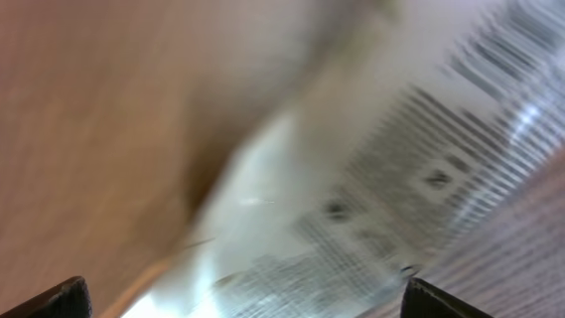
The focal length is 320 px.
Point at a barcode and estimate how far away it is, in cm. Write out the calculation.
Location: (515, 45)
Endpoints: (490, 18), (541, 67)
Size in the image = √((541 - 490)² + (67 - 18)²) = 71 px
True size ≈ 2.2 cm
Depth = focal length × true size / size in the image = 320 × 2.2 / 71 = 9.9 cm
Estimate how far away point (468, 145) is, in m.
0.113
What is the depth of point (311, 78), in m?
0.120
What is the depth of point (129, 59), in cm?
13.6
